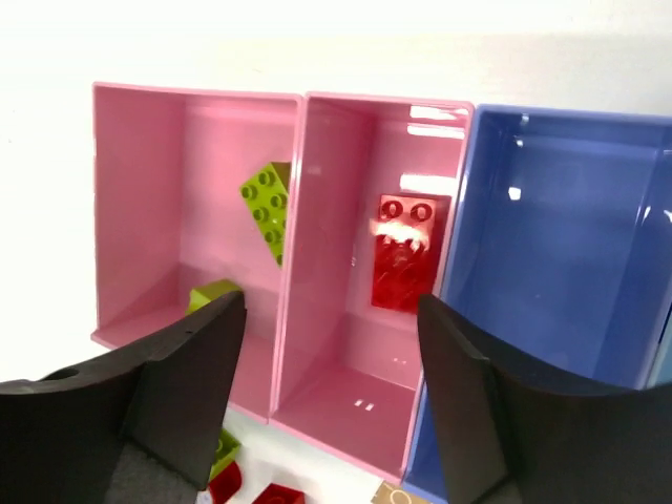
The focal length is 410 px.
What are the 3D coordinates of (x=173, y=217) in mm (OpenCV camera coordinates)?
(-131, -24, 314)

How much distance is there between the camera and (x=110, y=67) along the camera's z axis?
1.103ft

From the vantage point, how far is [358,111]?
21.0 centimetres

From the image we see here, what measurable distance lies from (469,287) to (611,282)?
0.07 metres

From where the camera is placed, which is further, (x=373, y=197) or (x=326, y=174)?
(x=373, y=197)

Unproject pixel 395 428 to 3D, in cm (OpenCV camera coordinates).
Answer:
(2.7, 9.5, 21.7)

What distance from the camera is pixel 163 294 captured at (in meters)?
0.32

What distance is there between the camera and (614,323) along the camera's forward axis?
0.19m

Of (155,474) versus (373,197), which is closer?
(155,474)

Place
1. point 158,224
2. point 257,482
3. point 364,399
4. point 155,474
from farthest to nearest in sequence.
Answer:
point 257,482 > point 158,224 > point 364,399 > point 155,474

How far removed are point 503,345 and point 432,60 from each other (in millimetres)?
179

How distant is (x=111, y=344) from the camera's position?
267 millimetres

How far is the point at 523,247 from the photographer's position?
213 millimetres

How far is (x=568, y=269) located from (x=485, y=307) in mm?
46

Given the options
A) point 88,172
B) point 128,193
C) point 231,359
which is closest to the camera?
point 231,359

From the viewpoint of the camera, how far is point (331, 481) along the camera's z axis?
0.972 feet

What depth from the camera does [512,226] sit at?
21.4 centimetres

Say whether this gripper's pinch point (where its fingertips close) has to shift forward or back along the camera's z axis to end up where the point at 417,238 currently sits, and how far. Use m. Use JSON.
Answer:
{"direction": "forward", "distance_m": 0.050}

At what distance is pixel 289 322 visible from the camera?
208mm

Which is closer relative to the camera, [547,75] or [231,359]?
[231,359]

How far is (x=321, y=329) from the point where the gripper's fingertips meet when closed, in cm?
9.8

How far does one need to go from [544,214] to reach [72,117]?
0.40 m

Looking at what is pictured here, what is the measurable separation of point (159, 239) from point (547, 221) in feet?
0.86

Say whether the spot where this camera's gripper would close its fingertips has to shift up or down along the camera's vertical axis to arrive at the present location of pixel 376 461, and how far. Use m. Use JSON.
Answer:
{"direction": "down", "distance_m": 0.081}

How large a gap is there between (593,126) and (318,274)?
14.1 cm

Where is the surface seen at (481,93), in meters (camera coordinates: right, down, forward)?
(0.071, -0.081, 0.214)

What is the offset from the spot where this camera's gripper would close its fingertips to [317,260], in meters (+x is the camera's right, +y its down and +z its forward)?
(-0.009, -0.013, 0.070)
